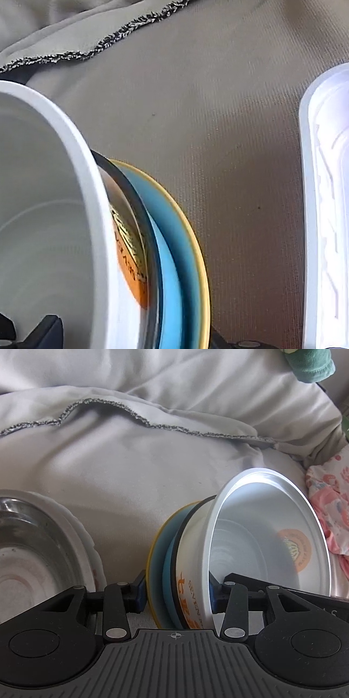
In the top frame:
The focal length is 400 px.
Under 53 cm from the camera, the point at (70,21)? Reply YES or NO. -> YES.
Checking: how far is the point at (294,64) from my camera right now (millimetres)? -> The depth is 239 mm.
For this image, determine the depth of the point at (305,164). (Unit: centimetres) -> Looks like 15.0 cm.
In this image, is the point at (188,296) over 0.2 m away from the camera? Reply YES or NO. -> NO.
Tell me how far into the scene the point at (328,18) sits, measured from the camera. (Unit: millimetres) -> It's about 242 mm away.
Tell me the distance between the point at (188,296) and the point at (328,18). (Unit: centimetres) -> They're about 22.1 cm apart.
